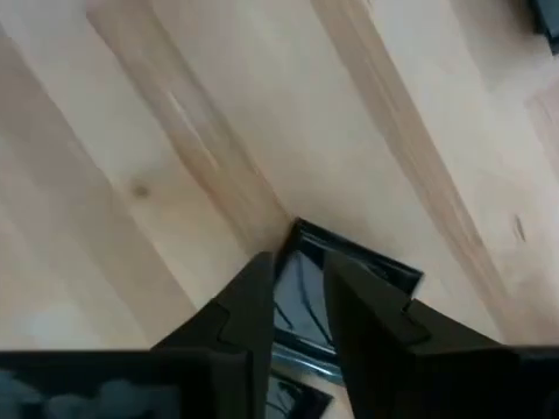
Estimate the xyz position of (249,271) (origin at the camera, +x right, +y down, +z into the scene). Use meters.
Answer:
(-0.007, 0.015, 0.090)

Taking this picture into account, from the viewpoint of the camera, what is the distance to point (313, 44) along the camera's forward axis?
15.9 cm

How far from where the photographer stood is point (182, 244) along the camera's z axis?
0.551ft

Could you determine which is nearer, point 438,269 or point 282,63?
point 282,63

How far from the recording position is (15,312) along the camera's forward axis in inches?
6.55

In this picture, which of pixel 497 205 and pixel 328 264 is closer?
pixel 328 264

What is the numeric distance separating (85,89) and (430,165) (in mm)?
154

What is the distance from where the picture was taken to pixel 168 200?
164 mm

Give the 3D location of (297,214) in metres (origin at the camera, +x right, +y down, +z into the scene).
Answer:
(0.008, 0.002, 0.170)

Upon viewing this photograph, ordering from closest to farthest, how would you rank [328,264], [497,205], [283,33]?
[328,264] < [283,33] < [497,205]

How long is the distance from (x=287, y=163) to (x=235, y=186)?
2.5cm

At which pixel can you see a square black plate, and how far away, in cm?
(303, 291), 17.0 cm

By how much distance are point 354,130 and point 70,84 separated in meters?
0.123

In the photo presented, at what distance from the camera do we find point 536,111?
172 millimetres

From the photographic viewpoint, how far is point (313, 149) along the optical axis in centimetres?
16.6

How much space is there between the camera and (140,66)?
157mm

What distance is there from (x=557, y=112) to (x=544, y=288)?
85 mm

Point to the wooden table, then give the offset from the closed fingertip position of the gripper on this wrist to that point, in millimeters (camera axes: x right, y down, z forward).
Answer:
(133, 139), offset (-71, -49, 51)

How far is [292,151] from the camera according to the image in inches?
6.51
